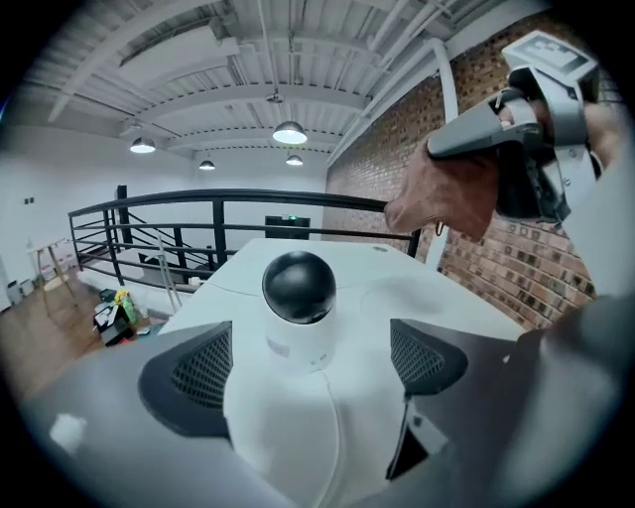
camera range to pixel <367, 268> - 39.4 cm
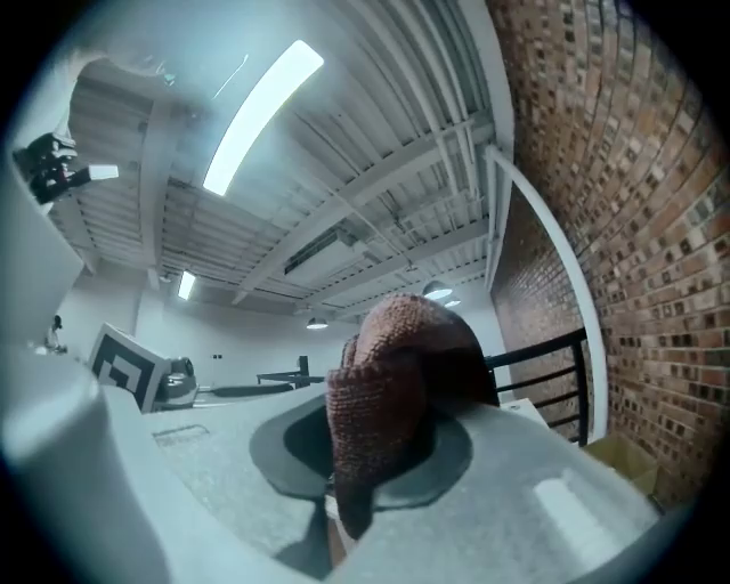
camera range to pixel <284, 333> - 490.2 cm
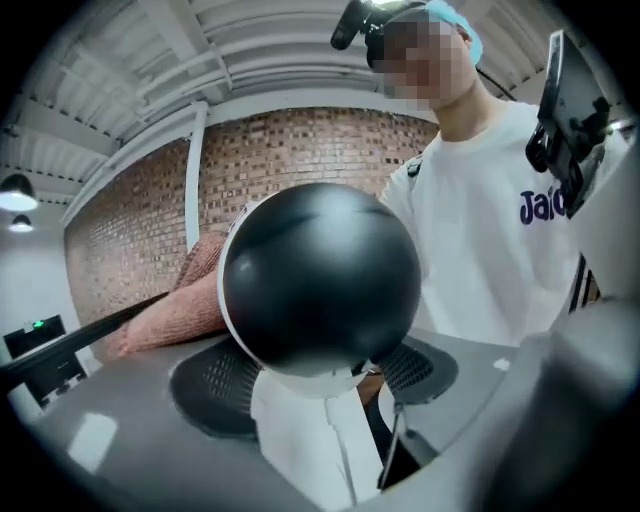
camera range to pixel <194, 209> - 85.7 cm
